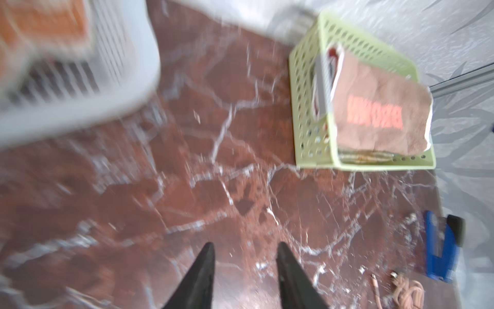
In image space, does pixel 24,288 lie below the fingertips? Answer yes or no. Yes
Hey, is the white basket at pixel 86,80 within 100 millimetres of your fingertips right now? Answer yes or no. No
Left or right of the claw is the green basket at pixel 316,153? Right
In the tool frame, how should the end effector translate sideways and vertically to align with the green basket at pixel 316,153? Right: 10.2 centimetres, then down: 2.1 centimetres
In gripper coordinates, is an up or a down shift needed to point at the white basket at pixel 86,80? Up
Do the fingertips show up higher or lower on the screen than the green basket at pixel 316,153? Lower
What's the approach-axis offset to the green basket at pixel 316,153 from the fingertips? ~15.4 centimetres
